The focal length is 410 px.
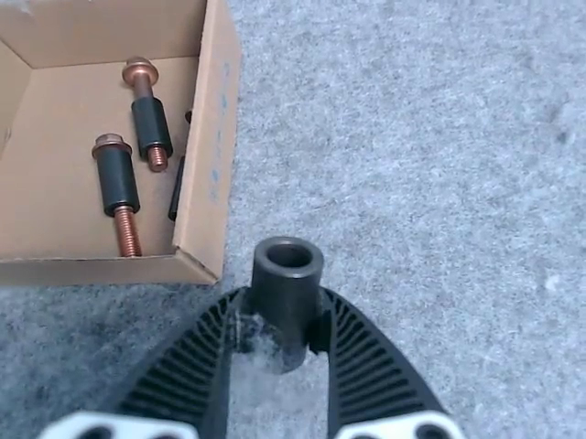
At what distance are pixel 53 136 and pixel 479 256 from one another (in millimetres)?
253

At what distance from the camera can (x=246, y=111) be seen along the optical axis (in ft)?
0.812

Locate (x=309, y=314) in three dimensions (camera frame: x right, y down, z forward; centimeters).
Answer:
(0.2, 2.6, 11.4)

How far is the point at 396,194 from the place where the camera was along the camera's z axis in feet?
0.712

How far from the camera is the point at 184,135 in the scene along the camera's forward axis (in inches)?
9.56

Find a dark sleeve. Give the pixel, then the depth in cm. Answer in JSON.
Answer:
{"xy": [287, 273], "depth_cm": 10.5}

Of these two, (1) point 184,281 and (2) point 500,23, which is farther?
(2) point 500,23

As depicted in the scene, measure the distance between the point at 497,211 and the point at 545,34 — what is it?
0.404 feet

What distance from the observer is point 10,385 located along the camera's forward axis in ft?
0.657

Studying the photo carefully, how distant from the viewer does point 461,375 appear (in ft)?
0.596

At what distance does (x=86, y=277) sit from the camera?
7.86 inches

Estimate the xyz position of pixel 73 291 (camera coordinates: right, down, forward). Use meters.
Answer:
(-0.119, 0.037, 0.216)

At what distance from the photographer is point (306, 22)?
270 mm

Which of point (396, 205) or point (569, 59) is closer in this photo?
point (396, 205)

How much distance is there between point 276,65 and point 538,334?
20.5cm

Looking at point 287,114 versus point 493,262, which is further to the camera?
point 287,114

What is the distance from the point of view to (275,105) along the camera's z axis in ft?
0.810

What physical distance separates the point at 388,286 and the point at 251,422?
8.8 cm
